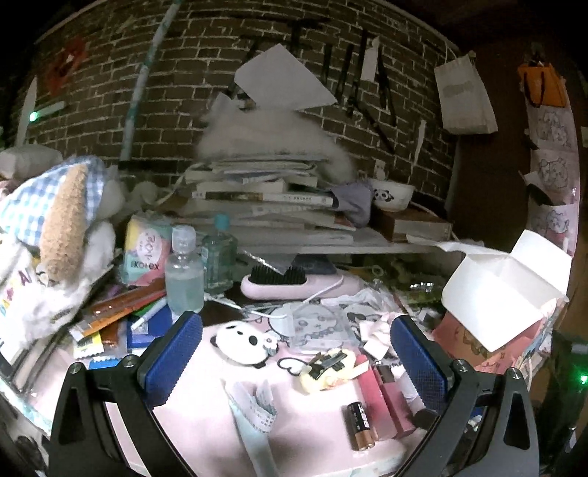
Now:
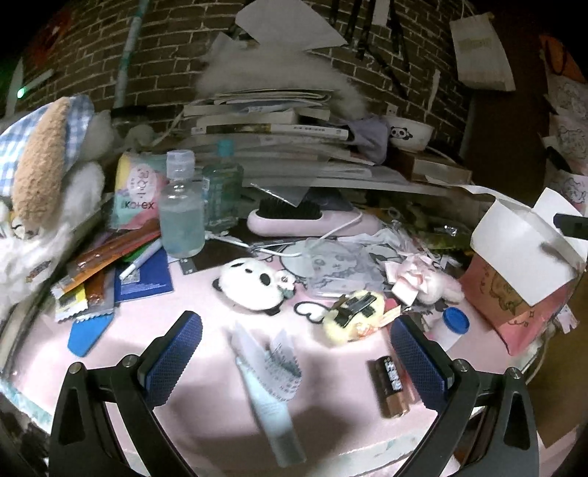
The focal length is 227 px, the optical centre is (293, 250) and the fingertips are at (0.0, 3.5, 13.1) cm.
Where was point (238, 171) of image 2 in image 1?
[233, 241]
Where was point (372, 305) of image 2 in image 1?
[343, 361]
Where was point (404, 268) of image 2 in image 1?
[377, 327]
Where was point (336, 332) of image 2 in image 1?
[310, 383]
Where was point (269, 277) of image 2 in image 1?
[256, 338]
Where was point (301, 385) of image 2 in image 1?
[277, 421]
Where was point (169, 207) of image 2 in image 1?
[174, 275]
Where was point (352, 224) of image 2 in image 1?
[334, 287]
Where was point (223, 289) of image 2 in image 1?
[219, 346]
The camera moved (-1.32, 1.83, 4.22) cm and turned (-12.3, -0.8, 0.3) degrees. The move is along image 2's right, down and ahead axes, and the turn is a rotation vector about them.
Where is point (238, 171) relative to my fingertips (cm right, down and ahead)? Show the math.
Same point in image 1: (233, 241)
Lens distortion: too large to triangulate
Estimated depth ~ 25.4 cm
Right of the camera ~ -6.6 cm
Down from the camera ~ -9.5 cm
Offset = (right, down, depth) - fingertips = (-6.6, -9.5, 25.4) - (0.0, 3.5, 13.1) = (-6.6, -13.0, 12.3) cm
If I closed now, would that point be between the fingertips? no
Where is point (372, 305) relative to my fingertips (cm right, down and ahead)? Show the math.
Same point in image 1: (343, 361)
Lens distortion: significant, but it mostly cancels in the depth
Without the rotation = (343, 361) rotated by (12.3, 0.8, -0.3) degrees = (343, 306)
Disparity in x = 343 - 372 = -29 px
Pixels from centre = 343 - 293 = 50 px
Depth = (focal length * move right - pixels from centre * move ahead) / disparity = (227 * (-1.32) - 50 * 4.22) / (-29) = (-299.64 - 211) / (-29) = -510.64 / (-29) = 17.6 cm
Right of the camera ~ 6.6 cm
Down from the camera ~ 4.6 cm
Offset = (right, down, depth) - fingertips = (6.6, 4.6, 17.6) - (0.0, 3.5, 13.1) = (6.6, 1.1, 4.5) cm
If I closed now, would that point be between the fingertips? no
